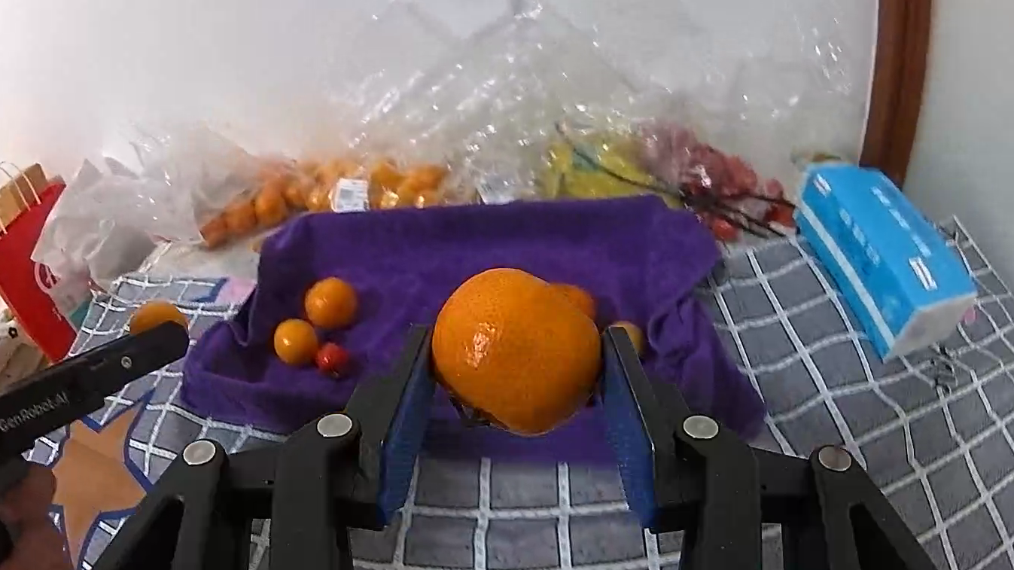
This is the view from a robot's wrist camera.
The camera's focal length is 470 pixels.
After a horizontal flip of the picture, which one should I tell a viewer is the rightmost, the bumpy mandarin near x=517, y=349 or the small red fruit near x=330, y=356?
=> the small red fruit
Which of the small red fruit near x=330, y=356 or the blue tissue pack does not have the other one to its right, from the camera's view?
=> the blue tissue pack
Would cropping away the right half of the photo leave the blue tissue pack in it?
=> no
